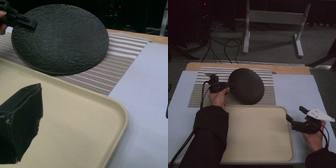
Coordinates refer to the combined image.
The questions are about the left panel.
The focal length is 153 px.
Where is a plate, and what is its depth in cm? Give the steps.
Pixel: (60, 37)
Edges: (11, 39), (108, 39)
Size in the image = 108 - 11 = 97 px
Physical size: about 21.1 cm
Depth = focal length * physical size / size in the image = 153 * 21.1 / 97 = 33.3 cm
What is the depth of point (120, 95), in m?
0.236
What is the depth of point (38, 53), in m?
0.319
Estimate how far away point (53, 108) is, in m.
0.222
